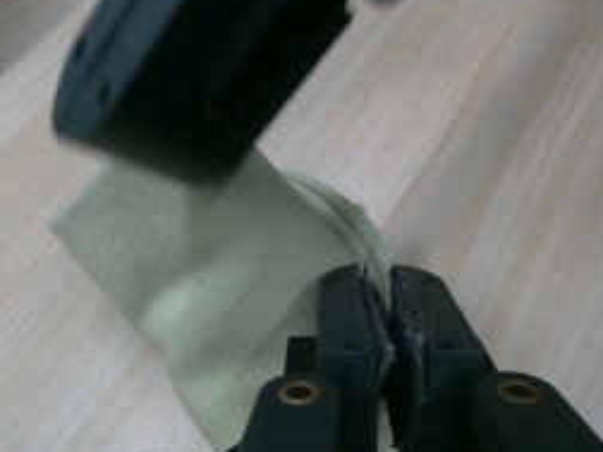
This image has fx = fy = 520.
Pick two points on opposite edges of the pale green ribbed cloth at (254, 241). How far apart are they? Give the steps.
True size ~ 5.1 cm
Endpoints: (138, 328), (329, 187)
Size in the image = sqrt((329 - 138)**2 + (328 - 187)**2) = 237 px
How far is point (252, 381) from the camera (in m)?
0.10
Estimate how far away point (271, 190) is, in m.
0.10
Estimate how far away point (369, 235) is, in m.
0.12
